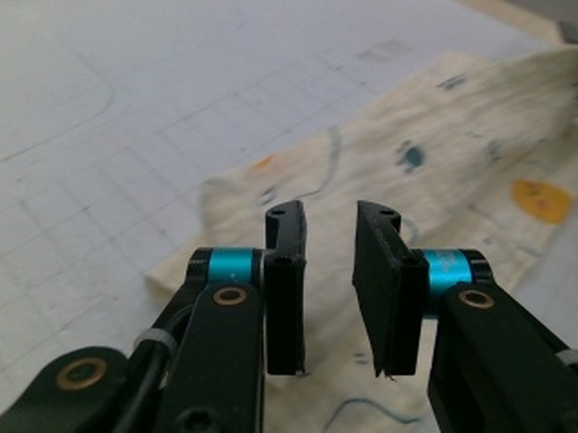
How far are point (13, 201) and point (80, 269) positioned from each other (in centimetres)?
5.5

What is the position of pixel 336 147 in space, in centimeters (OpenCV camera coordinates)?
(2.8, -4.1, 23.4)

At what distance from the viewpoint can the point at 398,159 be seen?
0.232m

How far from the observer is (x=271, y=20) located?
325 millimetres

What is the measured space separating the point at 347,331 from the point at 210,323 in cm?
11.7

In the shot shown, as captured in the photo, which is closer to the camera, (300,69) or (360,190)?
(360,190)

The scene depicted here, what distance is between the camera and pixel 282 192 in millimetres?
211

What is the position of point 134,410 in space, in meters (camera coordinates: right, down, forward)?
(-0.020, 0.026, 0.052)

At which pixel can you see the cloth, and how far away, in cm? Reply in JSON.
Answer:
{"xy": [470, 136], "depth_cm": 24.0}

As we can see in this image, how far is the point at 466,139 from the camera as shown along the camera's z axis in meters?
0.239

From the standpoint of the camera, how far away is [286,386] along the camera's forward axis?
0.151 metres

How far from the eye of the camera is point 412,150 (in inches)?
9.28

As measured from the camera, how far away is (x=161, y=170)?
21.2 centimetres

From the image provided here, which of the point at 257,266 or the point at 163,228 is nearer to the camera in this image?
the point at 257,266

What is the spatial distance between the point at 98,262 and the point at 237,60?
0.587 feet

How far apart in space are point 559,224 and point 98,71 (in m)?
0.299

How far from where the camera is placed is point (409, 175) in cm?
22.5

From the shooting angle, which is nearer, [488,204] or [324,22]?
[488,204]
